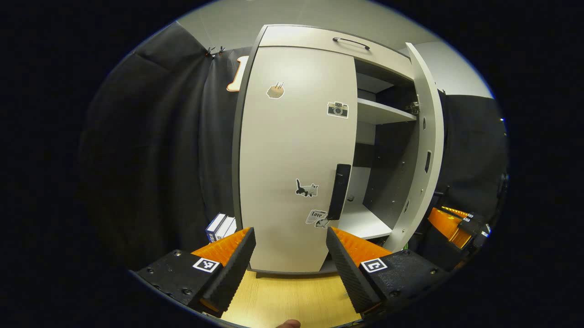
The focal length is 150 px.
Where along the depth axis is the spot at x=319, y=116, counting from the camera?
Options: 29 centimeters | 17 centimeters
29 centimeters
how far behind the grey shoe cabinet at x=296, y=150, depth-wise, is the shelves at x=383, y=114?
Options: 11 centimeters | 4 centimeters | 7 centimeters | 3 centimeters
7 centimeters
Distance of the blue-and-white box at x=223, y=227 from the lens?
Options: 81 centimeters | 141 centimeters | 47 centimeters
47 centimeters
Camera distance of the black vertical handle at x=339, y=191?
Options: 59 centimeters | 28 centimeters
28 centimeters
please estimate depth for the spot at x=221, y=105
Options: 66 centimeters | 40 centimeters
66 centimeters
